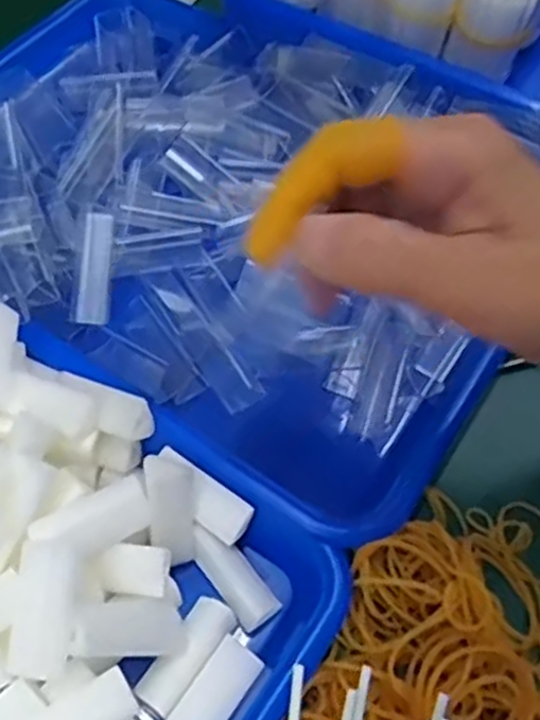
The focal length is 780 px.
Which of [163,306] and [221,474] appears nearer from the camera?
[221,474]

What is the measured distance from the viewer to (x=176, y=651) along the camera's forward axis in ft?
0.963

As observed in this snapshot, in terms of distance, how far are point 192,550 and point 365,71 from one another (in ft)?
0.903

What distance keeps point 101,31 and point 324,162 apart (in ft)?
0.985

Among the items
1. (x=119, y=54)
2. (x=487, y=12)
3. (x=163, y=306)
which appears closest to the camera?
(x=163, y=306)

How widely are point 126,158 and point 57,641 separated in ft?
0.817

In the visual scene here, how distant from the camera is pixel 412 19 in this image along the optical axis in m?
0.435

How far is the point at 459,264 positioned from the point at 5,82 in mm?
312

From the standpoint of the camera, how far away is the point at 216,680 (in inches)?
11.57

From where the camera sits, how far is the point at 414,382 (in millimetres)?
371

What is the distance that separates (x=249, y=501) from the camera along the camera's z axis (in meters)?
0.319

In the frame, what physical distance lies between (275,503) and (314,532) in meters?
0.019

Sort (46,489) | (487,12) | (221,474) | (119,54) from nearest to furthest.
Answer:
(46,489) → (221,474) → (487,12) → (119,54)

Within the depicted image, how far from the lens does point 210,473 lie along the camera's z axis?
0.322 metres

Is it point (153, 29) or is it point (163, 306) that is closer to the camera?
point (163, 306)

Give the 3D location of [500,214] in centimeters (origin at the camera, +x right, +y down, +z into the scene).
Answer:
(6.7, -4.3, 23.3)

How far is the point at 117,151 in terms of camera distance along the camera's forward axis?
408 mm

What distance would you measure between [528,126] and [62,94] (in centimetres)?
25.7

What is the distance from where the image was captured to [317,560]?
0.315 m

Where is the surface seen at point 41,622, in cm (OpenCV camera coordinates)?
(-8.0, 9.2, 26.9)

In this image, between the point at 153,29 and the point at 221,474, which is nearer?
the point at 221,474

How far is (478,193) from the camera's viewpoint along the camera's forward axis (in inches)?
9.21

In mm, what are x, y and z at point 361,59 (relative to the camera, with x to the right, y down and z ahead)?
(50, -167, 437)
